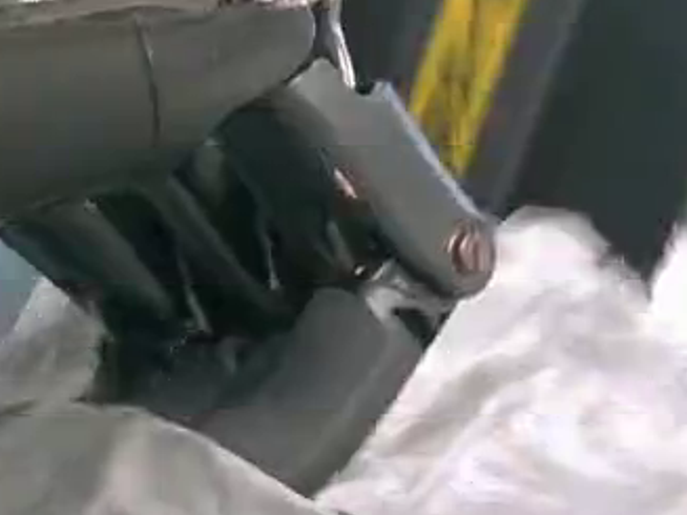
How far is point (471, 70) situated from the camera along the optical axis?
279mm

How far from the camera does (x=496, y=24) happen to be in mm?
273

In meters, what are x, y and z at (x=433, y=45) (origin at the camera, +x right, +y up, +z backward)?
(0.028, 0.063, -0.281)

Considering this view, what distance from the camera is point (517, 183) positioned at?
11.07 inches

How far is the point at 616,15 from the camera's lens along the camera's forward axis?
0.262 metres

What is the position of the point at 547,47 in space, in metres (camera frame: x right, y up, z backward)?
(0.060, 0.061, -0.270)

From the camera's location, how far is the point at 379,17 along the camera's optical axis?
285mm

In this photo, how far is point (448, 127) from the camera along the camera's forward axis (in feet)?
0.934

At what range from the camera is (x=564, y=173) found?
0.276 meters

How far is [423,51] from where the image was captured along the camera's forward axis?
0.926 ft

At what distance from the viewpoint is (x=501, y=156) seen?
0.281 m

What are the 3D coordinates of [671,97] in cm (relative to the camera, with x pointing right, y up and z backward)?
(9.4, 4.6, -26.1)
